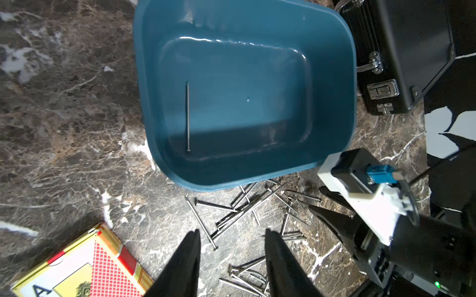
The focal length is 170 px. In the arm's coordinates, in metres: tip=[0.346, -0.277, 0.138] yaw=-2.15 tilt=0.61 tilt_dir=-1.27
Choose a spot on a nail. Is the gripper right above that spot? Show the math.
Nail: pixel (187, 200)
Where the gripper would land: (194, 187)
Error right in the picture ≈ -0.008 m
Error up in the picture ≈ -0.014 m
Picture right, in the arm's axes = (cos(yaw), sin(yaw)) = (cos(-2.15), sin(-2.15)) = (-0.547, -0.837)
Picture up, in the arm's axes = (-sin(yaw), cos(yaw)) = (0.837, -0.547)
Move = error right × picture right + error up × picture up = -0.008 × (-0.547, -0.837) + (-0.014) × (0.837, -0.547) = (-0.007, 0.014) m
New position = tip + move = (0.346, -0.277) + (-0.007, 0.014) = (0.339, -0.263) m
Distance to move = √((-0.007)² + 0.014²) = 0.016 m
Lined up (within 0.02 m)? 0.016 < 0.02, so yes
